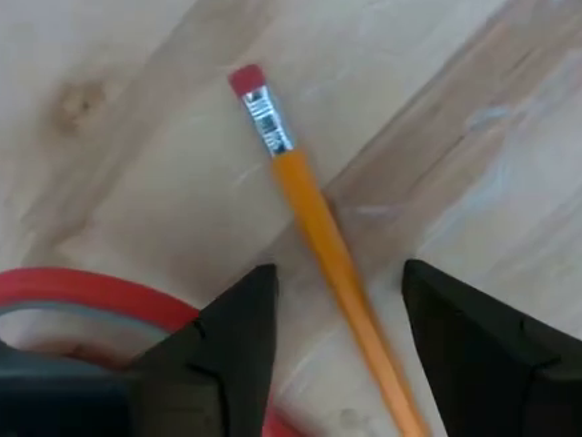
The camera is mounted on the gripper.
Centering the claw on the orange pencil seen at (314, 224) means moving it 1 cm to the left and 2 cm up.
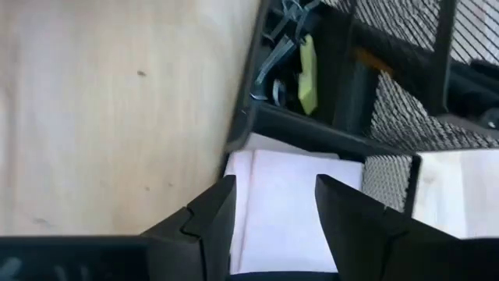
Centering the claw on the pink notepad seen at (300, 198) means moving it 2 cm to the right and 4 cm down.
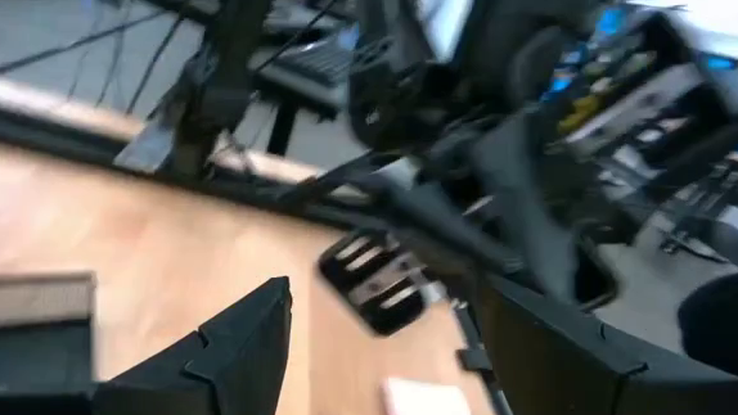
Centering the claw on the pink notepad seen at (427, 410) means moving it 6 cm to the right and 22 cm down.
